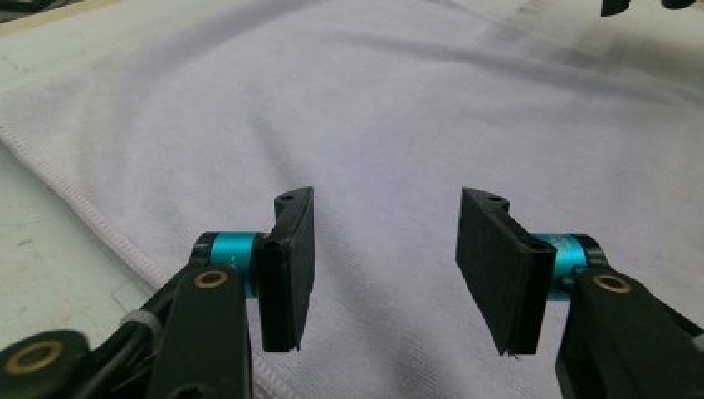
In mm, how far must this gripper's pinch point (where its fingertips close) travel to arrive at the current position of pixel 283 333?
50

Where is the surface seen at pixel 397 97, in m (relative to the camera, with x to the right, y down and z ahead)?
(0.032, -0.073, 0.257)

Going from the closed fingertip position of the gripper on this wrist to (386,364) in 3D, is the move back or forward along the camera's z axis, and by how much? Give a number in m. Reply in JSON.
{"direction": "forward", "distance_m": 0.027}

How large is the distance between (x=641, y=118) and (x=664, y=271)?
13.9 centimetres

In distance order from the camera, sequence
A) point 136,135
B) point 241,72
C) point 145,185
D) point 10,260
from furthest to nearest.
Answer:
point 241,72 → point 136,135 → point 145,185 → point 10,260

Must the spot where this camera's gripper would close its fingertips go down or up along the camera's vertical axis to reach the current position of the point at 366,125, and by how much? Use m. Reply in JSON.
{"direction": "up", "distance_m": 0.055}

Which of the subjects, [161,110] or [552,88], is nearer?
[161,110]

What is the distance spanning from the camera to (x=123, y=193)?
18.7 cm

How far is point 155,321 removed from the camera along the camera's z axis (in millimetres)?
65

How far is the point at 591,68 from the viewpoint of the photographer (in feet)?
1.003

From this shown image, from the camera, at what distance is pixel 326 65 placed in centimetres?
28.1

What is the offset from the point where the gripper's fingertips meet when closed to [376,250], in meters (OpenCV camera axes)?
(0.002, 0.017, 0.060)

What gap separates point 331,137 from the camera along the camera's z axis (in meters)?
0.225

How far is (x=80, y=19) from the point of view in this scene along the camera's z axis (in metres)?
0.309

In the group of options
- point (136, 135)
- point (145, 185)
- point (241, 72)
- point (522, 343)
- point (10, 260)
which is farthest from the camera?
point (241, 72)

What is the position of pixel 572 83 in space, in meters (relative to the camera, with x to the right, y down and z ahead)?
(0.176, -0.093, 0.287)

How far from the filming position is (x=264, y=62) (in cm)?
27.8

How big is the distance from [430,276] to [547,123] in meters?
0.156

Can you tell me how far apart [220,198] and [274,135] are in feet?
0.185

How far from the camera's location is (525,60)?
1.005ft

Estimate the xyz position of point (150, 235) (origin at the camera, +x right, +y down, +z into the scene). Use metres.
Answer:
(-0.097, 0.017, 0.172)

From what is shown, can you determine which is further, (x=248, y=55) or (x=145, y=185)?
(x=248, y=55)

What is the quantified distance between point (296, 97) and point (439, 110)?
9.9 cm

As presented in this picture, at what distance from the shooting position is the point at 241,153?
21.2 cm

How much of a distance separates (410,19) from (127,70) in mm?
252

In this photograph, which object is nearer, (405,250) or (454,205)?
(405,250)

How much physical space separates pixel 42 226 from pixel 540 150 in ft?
0.915
